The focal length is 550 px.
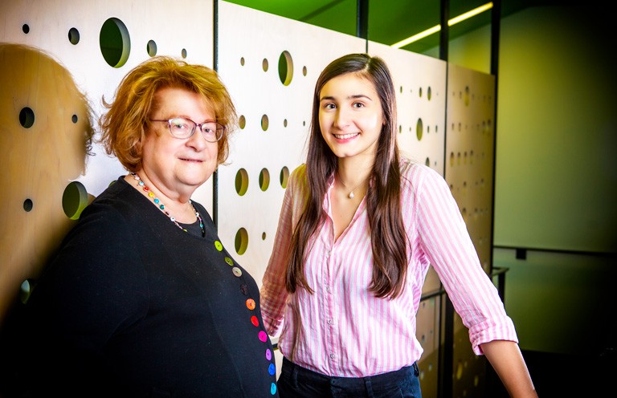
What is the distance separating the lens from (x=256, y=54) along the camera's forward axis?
2.41 m

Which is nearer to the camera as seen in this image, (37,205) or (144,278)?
(144,278)

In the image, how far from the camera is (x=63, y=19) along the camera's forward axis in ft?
5.28

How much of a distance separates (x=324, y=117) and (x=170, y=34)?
73cm

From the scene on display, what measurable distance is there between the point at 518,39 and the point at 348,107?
5.51m

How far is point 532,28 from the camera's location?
6.29 metres

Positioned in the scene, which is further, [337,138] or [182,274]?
[337,138]

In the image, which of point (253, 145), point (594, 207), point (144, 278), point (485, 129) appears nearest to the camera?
point (144, 278)

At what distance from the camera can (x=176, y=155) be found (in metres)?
1.43

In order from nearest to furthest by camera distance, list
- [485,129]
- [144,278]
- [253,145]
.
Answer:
[144,278], [253,145], [485,129]

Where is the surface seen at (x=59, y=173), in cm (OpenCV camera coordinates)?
(-72, -7, 159)

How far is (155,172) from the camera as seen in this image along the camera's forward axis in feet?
4.69

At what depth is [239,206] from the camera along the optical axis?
93.9 inches

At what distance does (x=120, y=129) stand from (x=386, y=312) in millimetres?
892

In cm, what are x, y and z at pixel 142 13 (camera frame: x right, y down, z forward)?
(-57, -64, 189)

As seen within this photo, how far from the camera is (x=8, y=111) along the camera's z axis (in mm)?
1444

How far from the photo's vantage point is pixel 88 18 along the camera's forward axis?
1695mm

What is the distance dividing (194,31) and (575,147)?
5.30 m

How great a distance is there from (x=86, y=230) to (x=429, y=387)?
11.4ft

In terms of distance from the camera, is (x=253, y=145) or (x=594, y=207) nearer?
(x=253, y=145)

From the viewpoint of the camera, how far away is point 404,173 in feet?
5.31

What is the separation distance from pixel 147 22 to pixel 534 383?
5.21 m

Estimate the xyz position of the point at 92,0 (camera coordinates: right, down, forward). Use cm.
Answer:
(-67, -62, 171)
